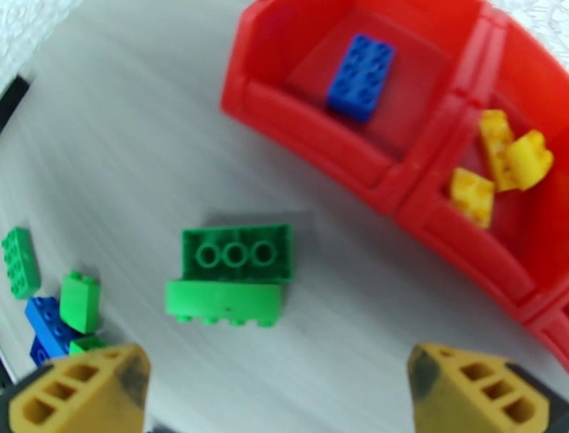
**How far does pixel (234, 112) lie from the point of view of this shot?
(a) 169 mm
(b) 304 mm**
(a)

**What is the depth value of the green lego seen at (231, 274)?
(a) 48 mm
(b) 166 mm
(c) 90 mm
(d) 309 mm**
(b)

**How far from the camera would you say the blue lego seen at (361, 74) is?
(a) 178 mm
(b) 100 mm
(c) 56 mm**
(a)

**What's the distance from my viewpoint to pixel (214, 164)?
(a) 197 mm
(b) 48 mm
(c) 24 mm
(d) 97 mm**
(a)

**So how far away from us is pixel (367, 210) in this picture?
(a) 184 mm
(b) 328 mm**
(a)

